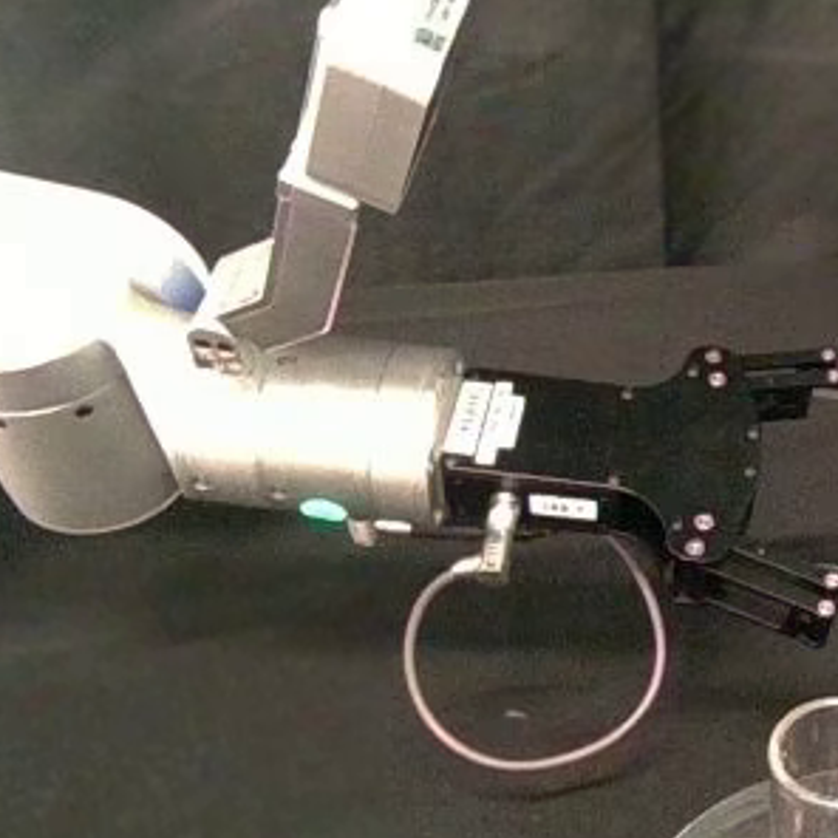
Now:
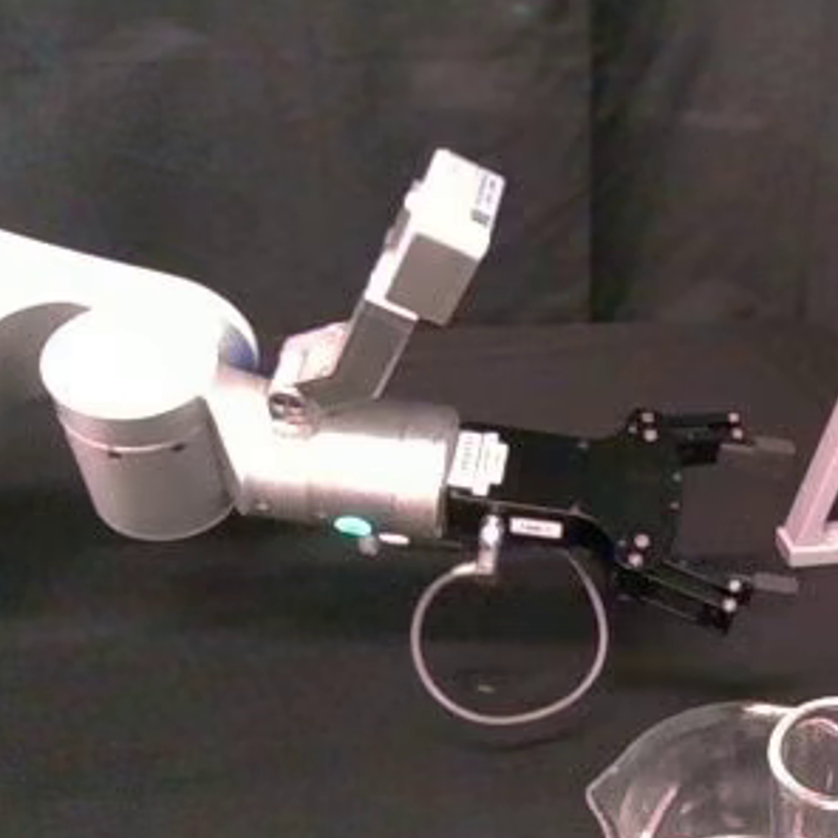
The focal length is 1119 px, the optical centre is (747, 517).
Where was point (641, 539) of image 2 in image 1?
[702, 519]
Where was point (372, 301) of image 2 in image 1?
[292, 182]
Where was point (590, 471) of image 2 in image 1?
[635, 430]
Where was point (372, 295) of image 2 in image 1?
[291, 174]
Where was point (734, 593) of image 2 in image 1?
[832, 590]
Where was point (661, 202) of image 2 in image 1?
[744, 122]
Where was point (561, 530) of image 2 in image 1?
[597, 510]
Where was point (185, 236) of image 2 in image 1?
[201, 183]
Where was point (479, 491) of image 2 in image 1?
[485, 459]
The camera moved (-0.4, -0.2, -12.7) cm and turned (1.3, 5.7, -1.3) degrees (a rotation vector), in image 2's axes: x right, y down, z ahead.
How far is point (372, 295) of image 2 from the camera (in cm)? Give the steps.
Match in image 1: (291, 174)
Lens distortion: small
Without the rotation = (291, 174) rotated by (-1.3, -5.7, 1.3) degrees = (167, 174)
Parallax in x = 167 - 372 = -205 px
Pixels from centre = 167 - 747 = -580 px
Depth = (focal length * move right - pixels from centre * move ahead) / parallax = (1119 * (-0.4) - (-580) * (-12.7)) / (-205) = (-447.6 - 7366) / (-205) = -7813.6 / (-205) = 38.1 cm
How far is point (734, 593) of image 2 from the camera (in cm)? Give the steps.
Match in image 1: (832, 590)
Lens distortion: small
Without the rotation = (832, 590) rotated by (-1.3, -5.7, 1.3) degrees = (719, 616)
Parallax in y = 616 - 593 = 23 px
Pixels from centre = 616 - 517 = 99 px
Depth = (focal length * move down - pixels from centre * move ahead) / parallax = (1119 * (-0.2) - 99 * (-12.7)) / 23 = (-223.8 - (-1257.3)) / 23 = 1033.5 / 23 = 44.9 cm
